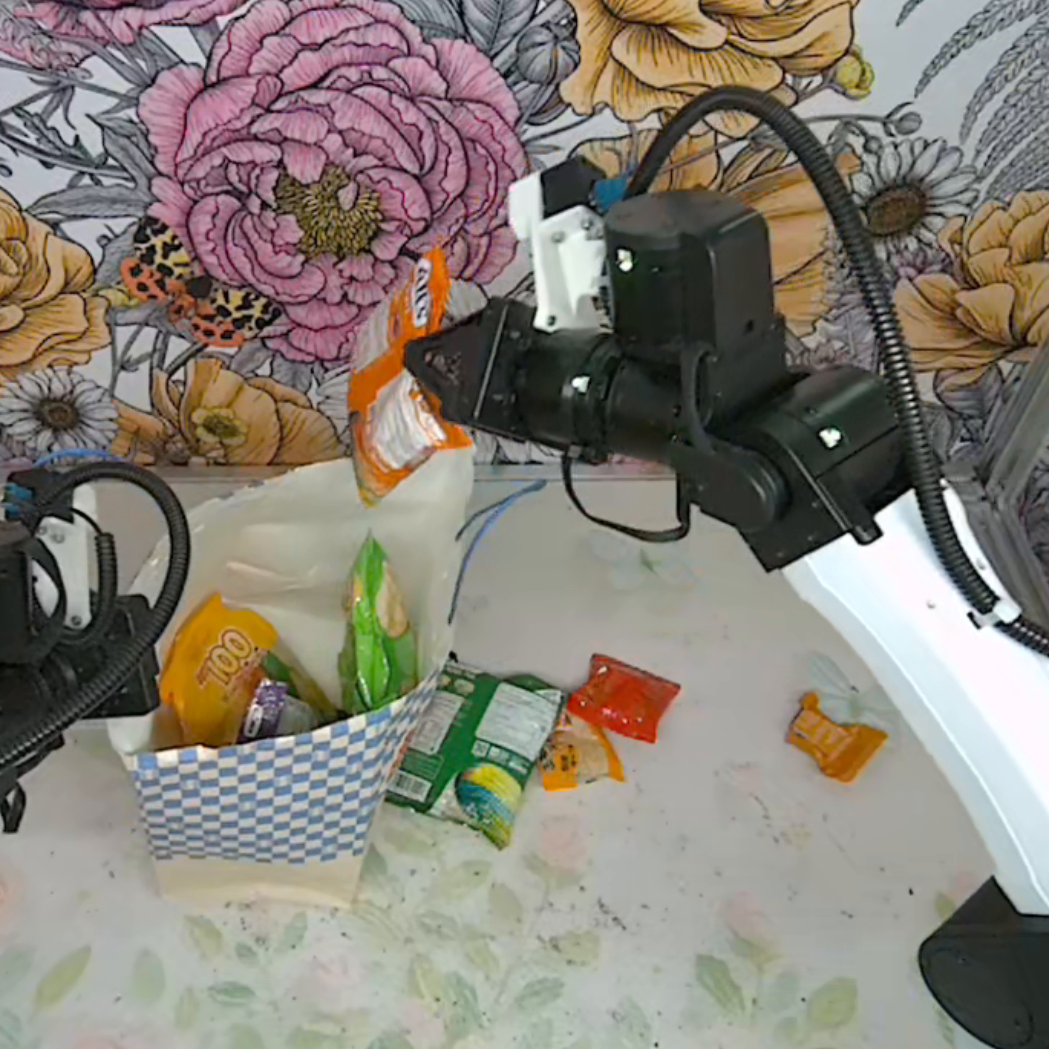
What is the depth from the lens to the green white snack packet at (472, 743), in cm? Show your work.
Actual span ≈ 13.4 cm
Edges: (441, 814), (503, 672)
Apparent span = sqrt((503 - 441)^2 + (814 - 672)^2) = 155 px
Focal length ≈ 1160 px
Depth = focal length * actual span / apparent span = 1160 * 13.4 / 155 = 100.3 cm
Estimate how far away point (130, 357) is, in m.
1.16
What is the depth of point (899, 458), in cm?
48.6
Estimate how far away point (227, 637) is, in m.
0.95
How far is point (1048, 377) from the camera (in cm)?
116.0
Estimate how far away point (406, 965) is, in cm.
89.8
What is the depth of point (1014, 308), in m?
1.13
